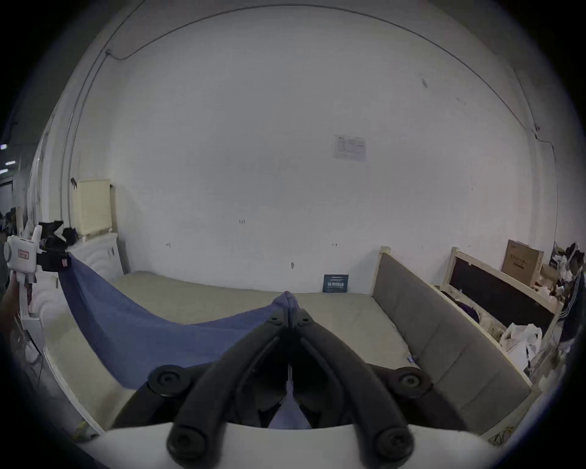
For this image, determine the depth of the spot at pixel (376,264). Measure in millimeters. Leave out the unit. 1123
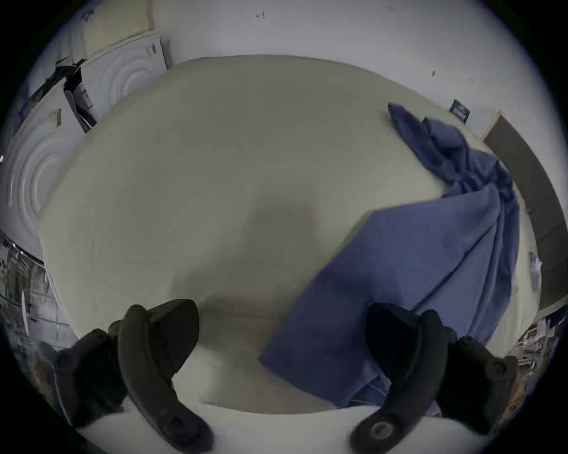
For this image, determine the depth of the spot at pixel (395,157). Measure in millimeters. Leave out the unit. 169
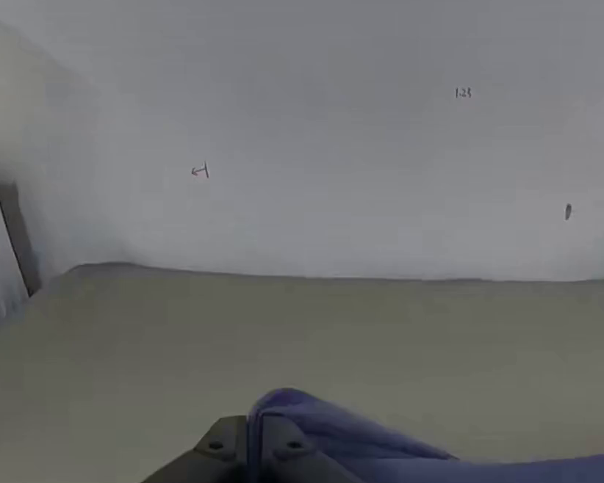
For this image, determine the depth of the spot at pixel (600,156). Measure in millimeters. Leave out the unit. 914
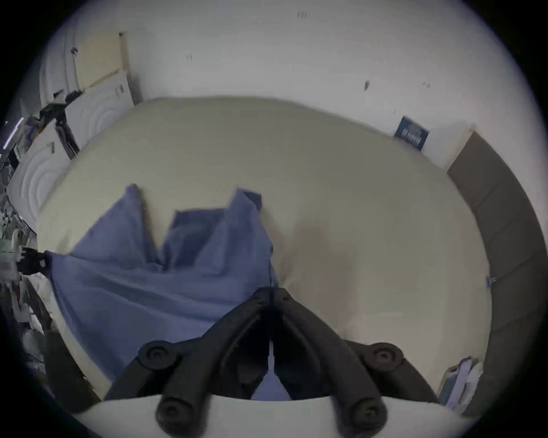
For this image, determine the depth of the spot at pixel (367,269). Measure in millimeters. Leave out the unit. 239
